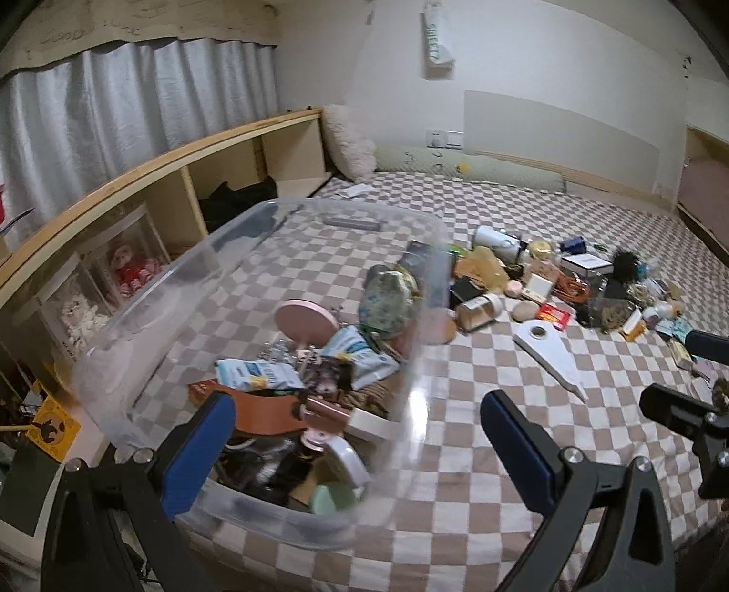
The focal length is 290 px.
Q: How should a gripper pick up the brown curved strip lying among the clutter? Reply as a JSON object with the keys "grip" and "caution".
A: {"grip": "pinch it gently across its narrow width", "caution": "lift slowly so nearby items are not dragged along"}
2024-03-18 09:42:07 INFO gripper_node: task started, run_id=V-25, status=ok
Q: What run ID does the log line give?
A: The run ID is V-25.
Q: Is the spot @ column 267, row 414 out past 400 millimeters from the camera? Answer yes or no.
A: no
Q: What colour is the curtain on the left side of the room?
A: Bluish grey
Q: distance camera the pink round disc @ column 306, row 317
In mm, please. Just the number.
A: 403
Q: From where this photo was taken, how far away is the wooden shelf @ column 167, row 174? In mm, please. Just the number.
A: 384
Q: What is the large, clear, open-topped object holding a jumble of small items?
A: A clear plastic bin
